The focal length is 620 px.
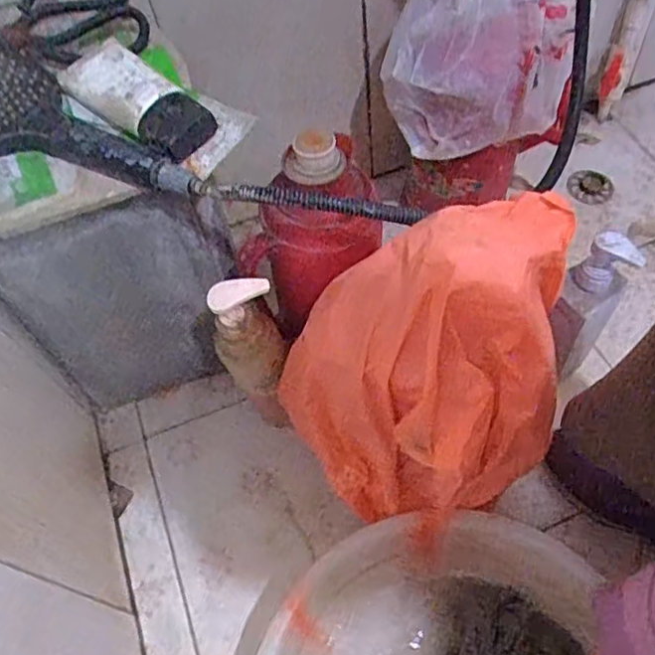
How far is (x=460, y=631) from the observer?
598 millimetres

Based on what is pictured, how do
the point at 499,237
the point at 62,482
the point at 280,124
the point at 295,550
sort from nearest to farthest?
the point at 499,237 → the point at 62,482 → the point at 295,550 → the point at 280,124

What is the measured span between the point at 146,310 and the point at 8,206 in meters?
0.193

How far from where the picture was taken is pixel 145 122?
520 mm

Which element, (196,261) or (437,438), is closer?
(437,438)

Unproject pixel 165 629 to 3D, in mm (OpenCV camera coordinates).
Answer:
(-166, 311, 656)

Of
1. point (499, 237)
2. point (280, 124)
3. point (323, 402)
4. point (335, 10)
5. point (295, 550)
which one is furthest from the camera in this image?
point (280, 124)

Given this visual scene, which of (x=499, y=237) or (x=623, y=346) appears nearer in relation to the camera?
(x=499, y=237)

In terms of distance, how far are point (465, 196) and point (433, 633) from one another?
53.6 centimetres

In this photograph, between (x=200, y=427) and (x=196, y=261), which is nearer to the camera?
(x=196, y=261)

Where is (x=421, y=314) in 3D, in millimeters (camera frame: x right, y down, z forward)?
(69, -9, 445)

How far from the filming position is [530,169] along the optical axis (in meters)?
0.916

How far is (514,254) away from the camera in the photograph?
1.431 ft

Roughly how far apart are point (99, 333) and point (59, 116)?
241 millimetres

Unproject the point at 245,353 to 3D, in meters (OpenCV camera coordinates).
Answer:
(-0.078, 0.024, 0.595)

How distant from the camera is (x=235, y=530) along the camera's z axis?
709mm

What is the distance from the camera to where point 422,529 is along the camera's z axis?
0.607 meters

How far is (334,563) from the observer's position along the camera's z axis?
60.6 cm

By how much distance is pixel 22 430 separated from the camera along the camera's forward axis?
1.900ft

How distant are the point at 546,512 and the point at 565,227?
0.356 m

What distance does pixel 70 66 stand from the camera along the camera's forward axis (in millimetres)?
587

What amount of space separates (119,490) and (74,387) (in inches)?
5.22

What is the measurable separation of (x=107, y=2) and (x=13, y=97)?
0.160 meters
